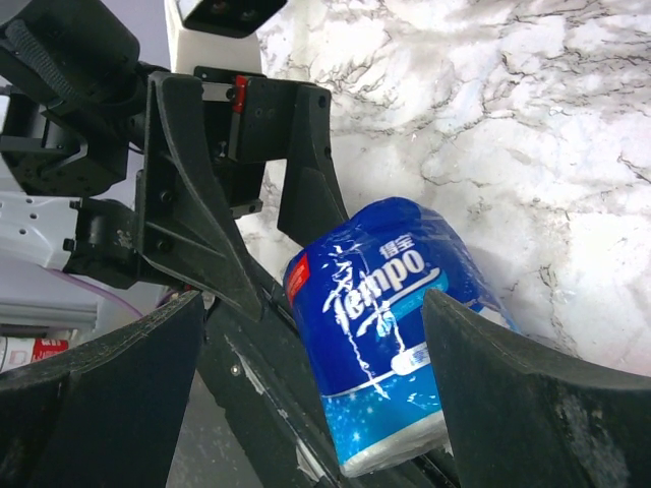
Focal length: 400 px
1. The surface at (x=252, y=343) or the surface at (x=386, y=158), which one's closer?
The surface at (x=386, y=158), it seems.
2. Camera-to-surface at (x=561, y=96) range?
Roughly 24.3 centimetres.
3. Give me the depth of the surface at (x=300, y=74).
Approximately 44.8 centimetres.
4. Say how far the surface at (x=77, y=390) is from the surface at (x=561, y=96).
28.1 centimetres or so.
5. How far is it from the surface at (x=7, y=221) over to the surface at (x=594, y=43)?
Close to 49.1 centimetres.
